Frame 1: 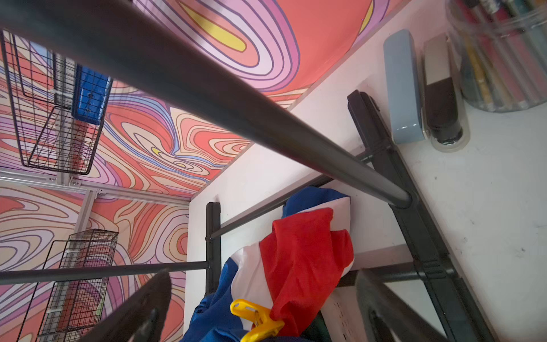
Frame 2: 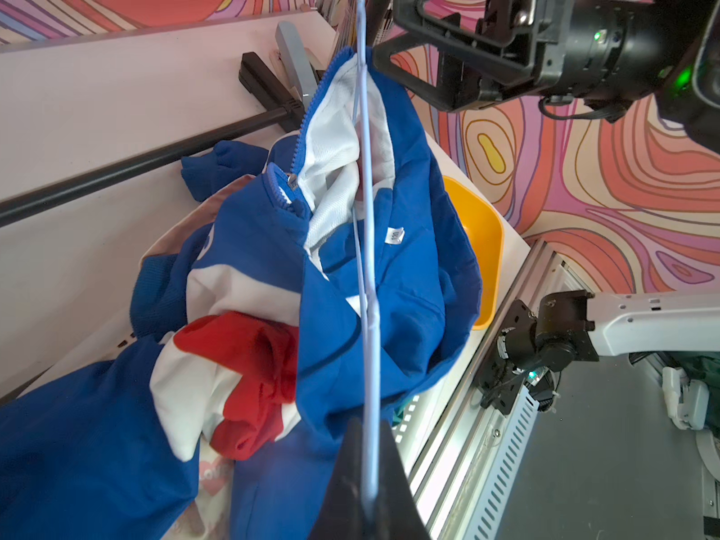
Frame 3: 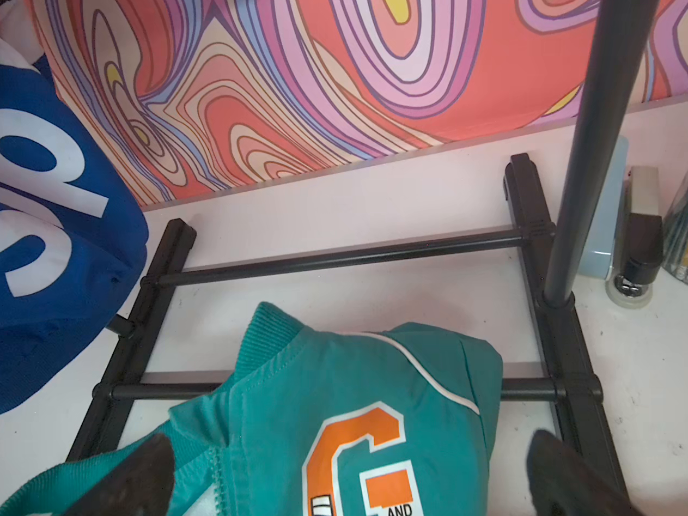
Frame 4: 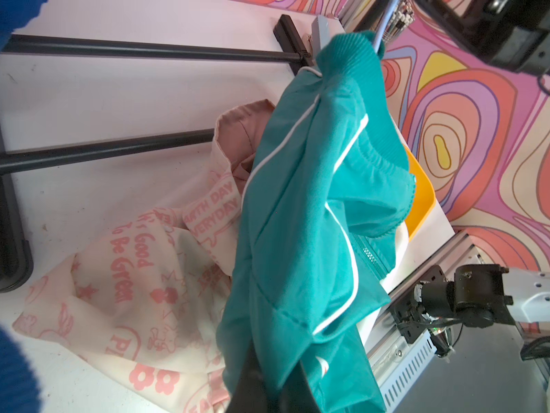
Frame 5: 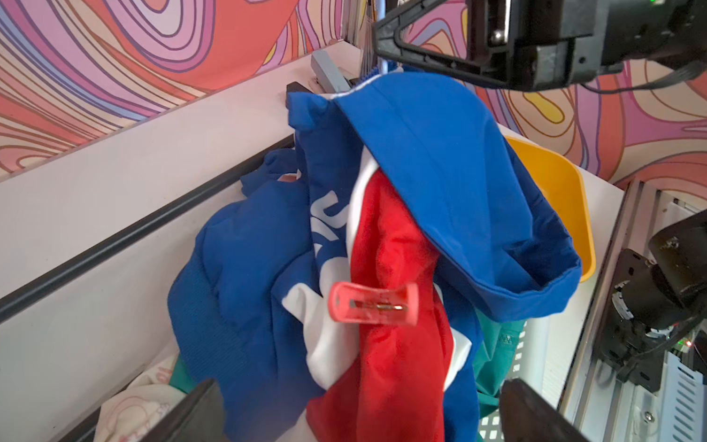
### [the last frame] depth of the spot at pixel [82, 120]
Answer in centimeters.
50.6

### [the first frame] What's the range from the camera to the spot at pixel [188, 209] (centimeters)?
98.1

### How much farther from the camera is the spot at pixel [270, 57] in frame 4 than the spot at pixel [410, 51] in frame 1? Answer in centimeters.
22.3

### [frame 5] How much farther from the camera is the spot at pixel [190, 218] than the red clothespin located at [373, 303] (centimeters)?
30.6

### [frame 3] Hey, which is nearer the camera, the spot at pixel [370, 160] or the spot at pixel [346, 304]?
spot at pixel [346, 304]

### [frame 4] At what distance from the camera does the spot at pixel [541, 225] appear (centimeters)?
55.5

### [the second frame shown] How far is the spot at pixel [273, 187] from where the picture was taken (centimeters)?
17.3

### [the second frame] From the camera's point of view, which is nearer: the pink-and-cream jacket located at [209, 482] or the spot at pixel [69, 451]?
spot at pixel [69, 451]

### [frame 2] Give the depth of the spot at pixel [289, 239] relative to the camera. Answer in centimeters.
18.1

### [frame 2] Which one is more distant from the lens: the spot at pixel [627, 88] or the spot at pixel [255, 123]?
spot at pixel [255, 123]

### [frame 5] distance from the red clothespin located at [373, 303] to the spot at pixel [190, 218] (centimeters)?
38.5

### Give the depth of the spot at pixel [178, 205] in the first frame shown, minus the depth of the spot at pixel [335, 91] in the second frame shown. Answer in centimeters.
71.5

